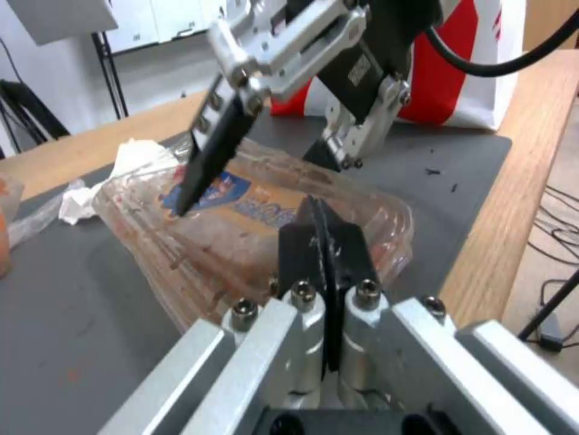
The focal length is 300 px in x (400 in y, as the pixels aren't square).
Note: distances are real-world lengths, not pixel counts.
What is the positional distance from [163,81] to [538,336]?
299.2cm

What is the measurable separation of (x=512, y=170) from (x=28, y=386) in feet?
1.079

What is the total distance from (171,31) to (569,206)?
293.0cm

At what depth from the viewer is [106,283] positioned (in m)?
0.196

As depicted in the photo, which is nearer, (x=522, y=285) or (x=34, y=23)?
(x=522, y=285)

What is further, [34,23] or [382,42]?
[34,23]

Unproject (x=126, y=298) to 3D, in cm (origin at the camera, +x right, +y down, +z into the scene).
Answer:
(-10.2, 3.7, 18.2)

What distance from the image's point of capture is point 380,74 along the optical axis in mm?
148

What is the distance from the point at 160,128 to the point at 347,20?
451 mm

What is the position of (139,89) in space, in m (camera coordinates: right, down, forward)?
(-1.356, -0.881, 2.634)

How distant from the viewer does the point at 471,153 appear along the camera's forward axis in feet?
0.842

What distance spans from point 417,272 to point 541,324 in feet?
3.586

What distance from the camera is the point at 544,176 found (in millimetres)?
217

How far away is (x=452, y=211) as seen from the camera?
0.200 metres

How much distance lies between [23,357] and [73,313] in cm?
2.7

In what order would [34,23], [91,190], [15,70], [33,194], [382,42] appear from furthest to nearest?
[15,70] > [34,23] > [33,194] > [91,190] > [382,42]

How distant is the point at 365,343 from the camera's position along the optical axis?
0.287 ft

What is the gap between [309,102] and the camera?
390mm

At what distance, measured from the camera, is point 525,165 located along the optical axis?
229mm

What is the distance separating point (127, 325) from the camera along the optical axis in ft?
0.544

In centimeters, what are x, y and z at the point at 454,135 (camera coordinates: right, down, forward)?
(16.6, -6.2, 29.1)

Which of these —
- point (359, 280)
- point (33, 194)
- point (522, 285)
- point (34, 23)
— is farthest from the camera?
point (34, 23)

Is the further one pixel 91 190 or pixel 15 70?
pixel 15 70
